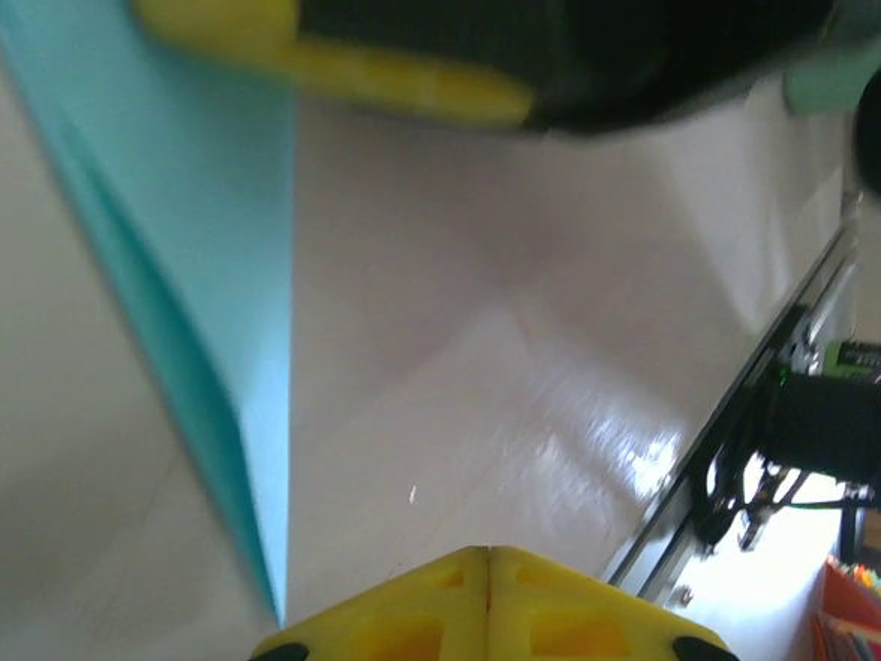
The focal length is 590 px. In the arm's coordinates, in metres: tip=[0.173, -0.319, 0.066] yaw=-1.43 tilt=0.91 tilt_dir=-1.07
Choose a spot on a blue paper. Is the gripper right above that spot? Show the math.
Blue paper: pixel (171, 146)
Where the gripper would land: (296, 494)
Offset right in the image ≈ -0.020 m
Offset up in the image ≈ 0.070 m
Image right, in the arm's axes = (cos(yaw), sin(yaw)) = (cos(-1.43), sin(-1.43)) = (0.140, -0.990)
Image up, in the arm's axes = (-sin(yaw), cos(yaw)) = (0.990, 0.140)
Move = offset right × image right + offset up × image up = -0.020 × (0.140, -0.990) + 0.070 × (0.990, 0.140) = (0.067, 0.030) m
Target = tip + move = (0.173, -0.319) + (0.067, 0.030) = (0.240, -0.289) m
Length of the move = √(0.067² + 0.030²) = 0.073 m
Lined up (within 0.02 m)? 0.073 ≥ 0.02, so no
